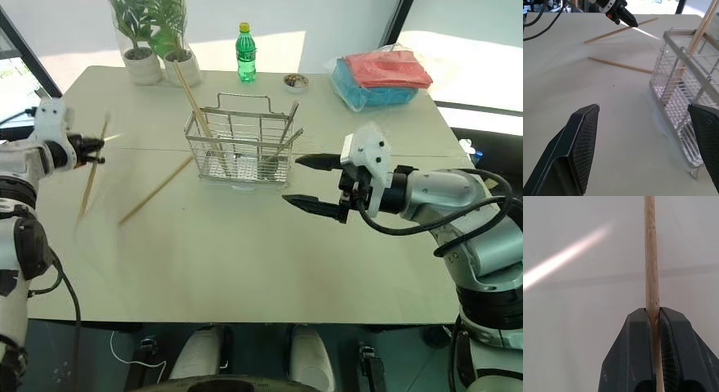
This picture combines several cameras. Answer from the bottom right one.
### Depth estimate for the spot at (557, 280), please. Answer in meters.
~0.182 meters

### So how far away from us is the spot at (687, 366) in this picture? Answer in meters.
~0.061 meters

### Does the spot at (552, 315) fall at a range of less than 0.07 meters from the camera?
nope

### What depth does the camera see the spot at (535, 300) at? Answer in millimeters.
~176 millimeters

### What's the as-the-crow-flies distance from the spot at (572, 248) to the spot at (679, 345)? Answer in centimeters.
~14.9 centimeters

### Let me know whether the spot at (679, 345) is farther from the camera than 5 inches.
nope

